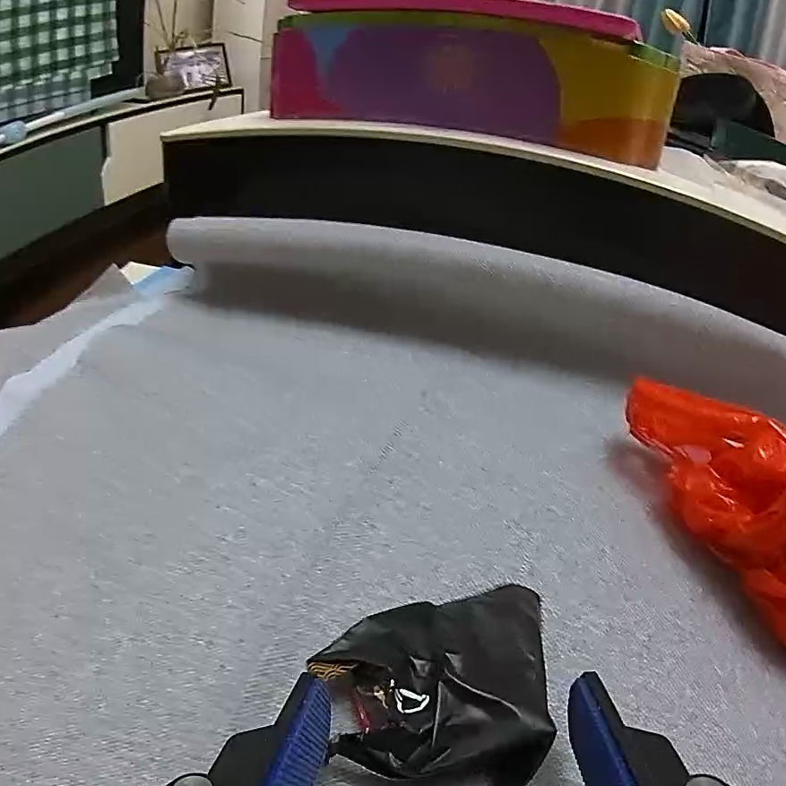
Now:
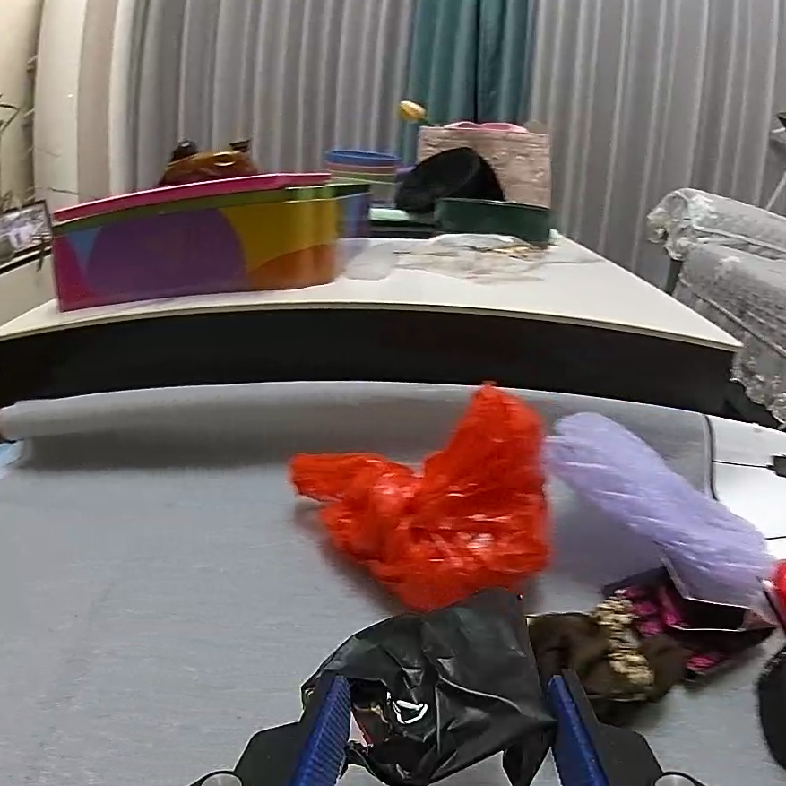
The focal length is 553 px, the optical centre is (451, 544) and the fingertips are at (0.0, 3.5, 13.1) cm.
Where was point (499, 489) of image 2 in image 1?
out of view
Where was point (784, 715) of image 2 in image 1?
out of view
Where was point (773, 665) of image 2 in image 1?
out of view
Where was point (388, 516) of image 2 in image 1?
out of view
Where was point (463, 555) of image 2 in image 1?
out of view
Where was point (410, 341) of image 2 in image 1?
[731, 264]
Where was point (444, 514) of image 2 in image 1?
out of view
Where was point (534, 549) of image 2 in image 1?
out of view
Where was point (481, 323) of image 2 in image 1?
out of view
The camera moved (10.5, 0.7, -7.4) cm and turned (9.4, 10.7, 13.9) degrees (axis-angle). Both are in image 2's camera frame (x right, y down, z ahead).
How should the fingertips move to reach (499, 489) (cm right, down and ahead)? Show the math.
Match in image 1: out of view, so can't triangulate
Depth ≈ 22.7 cm
Right of the camera = (x - centre x) × depth / focal length = (499 - 451) × 22.7 / 553 = 2.0 cm
Down from the camera = (y - centre y) × depth / focal length = (489 - 544) × 22.7 / 553 = -2.3 cm
Offset = (right, down, depth) - fingertips = (2.0, -2.3, 22.7) - (0.0, 3.5, 13.1) = (2.0, -5.8, 9.6) cm
If I closed now, would that point be between the fingertips? no
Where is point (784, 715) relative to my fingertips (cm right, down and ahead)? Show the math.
Match in image 1: out of view, so can't triangulate
Depth ≈ 19.1 cm
Right of the camera ≈ 13.8 cm
Down from the camera ≈ 7.1 cm
Offset = (right, down, depth) - fingertips = (13.8, 7.1, 19.1) - (0.0, 3.5, 13.1) = (13.8, 3.6, 6.0) cm
If I closed now, would that point be between the fingertips? no
